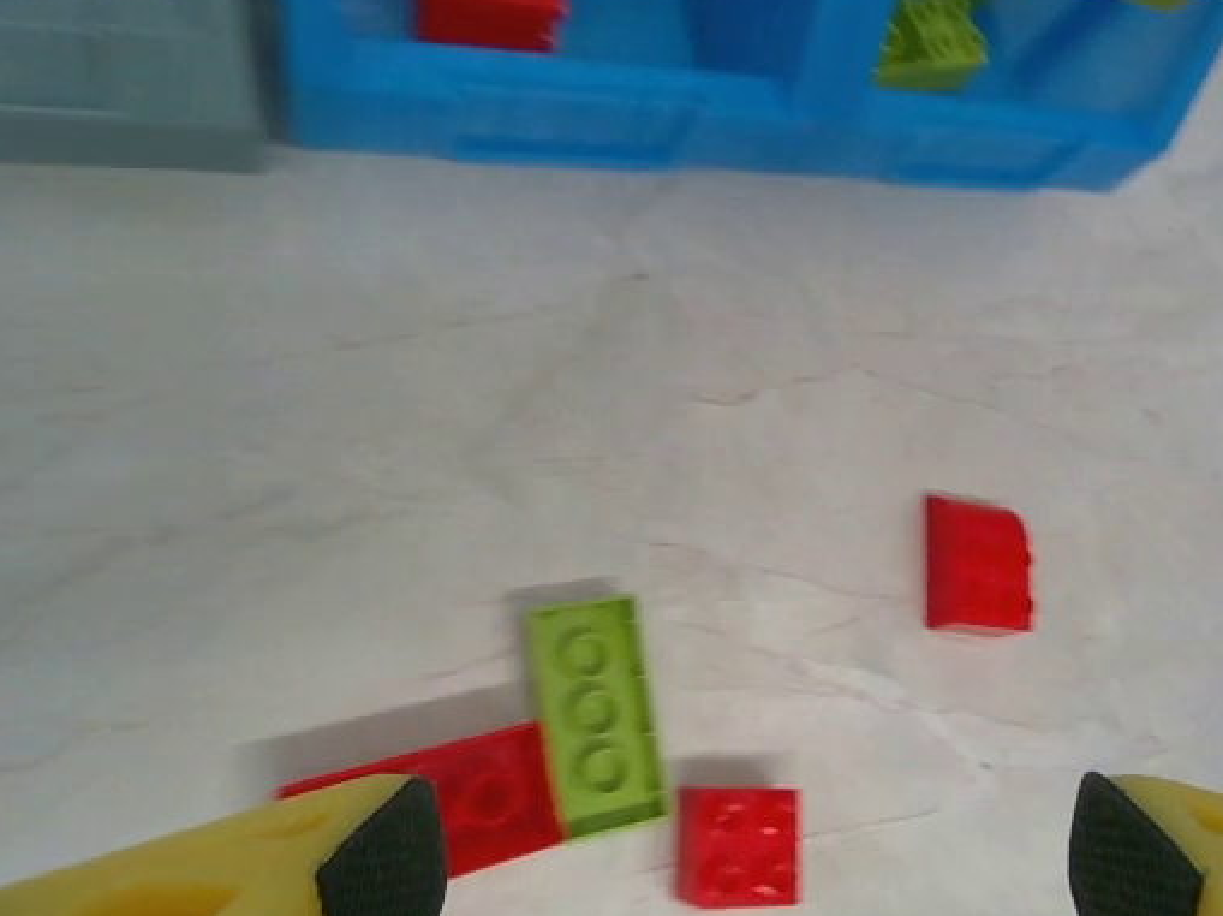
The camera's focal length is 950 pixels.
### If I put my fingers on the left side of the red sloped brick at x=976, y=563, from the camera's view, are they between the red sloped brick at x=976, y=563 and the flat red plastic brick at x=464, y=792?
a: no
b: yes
b

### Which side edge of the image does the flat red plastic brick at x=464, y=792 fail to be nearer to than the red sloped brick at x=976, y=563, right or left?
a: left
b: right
b

